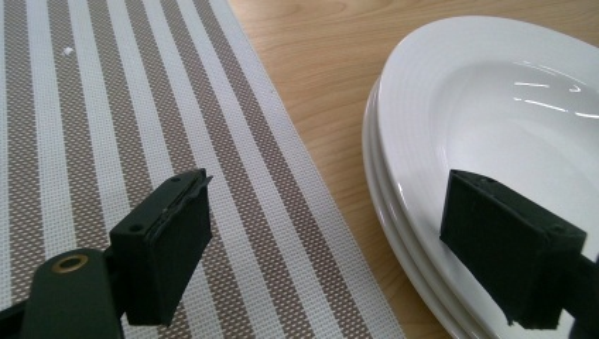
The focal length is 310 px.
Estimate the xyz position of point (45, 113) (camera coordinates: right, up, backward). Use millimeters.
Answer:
(-131, 29, -157)

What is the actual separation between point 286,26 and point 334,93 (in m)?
0.073

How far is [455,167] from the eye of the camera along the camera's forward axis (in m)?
0.164

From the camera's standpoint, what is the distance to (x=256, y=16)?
231mm

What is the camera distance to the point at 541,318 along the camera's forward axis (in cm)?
6.6

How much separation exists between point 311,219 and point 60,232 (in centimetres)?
11.1

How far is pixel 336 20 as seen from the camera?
0.248 meters

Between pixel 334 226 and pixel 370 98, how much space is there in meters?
0.067

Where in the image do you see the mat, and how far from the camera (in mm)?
[106,120], 161 mm

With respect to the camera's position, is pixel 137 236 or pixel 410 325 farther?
pixel 410 325

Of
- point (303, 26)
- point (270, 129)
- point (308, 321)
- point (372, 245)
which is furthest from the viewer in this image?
point (303, 26)

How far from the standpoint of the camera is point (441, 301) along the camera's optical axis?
0.104 m

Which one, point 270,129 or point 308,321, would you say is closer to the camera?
point 308,321

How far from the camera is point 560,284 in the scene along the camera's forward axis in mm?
64

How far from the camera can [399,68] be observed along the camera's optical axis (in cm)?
14.7

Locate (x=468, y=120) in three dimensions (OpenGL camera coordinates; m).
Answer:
(0.099, 0.029, -0.179)

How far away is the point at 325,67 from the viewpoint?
21.6cm

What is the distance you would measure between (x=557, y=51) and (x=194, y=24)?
0.773ft
